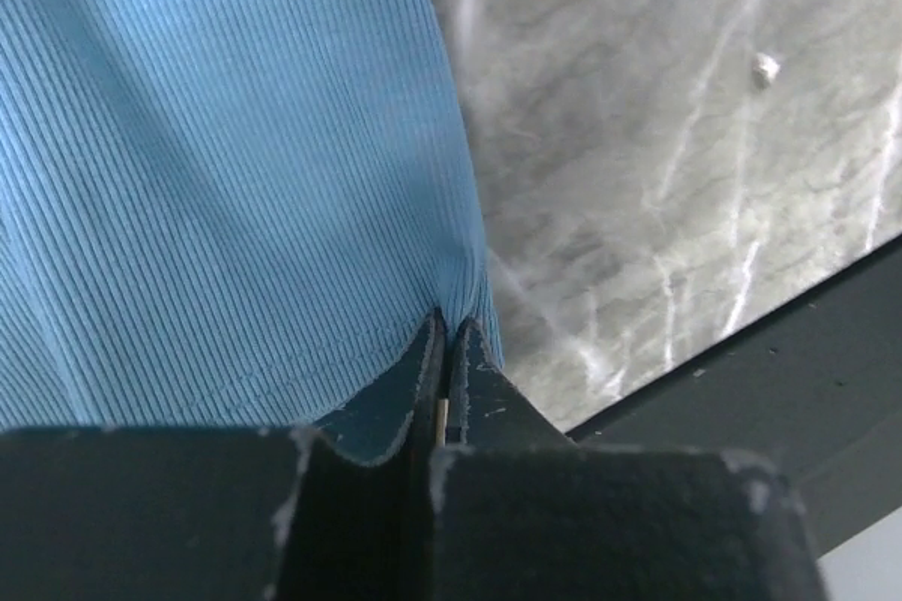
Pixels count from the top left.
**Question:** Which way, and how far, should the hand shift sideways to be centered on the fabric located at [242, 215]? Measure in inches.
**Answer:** Best guess: 1.9 inches left.

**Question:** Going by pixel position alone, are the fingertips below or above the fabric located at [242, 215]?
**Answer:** In the picture, the fingertips are below the fabric located at [242, 215].

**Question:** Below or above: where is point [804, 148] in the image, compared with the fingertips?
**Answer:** In the image, point [804, 148] is above the fingertips.

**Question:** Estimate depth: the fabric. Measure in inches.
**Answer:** Approximately 5.3 inches.

